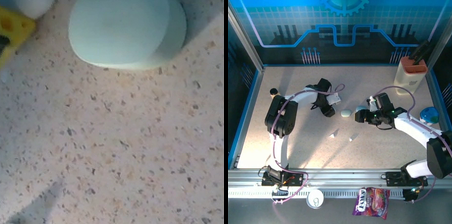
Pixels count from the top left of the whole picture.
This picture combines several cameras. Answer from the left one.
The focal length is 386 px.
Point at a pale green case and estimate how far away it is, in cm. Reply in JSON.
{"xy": [127, 23], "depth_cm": 17.6}
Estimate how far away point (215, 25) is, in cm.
17.9
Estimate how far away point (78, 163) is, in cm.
23.0
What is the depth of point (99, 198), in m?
0.221
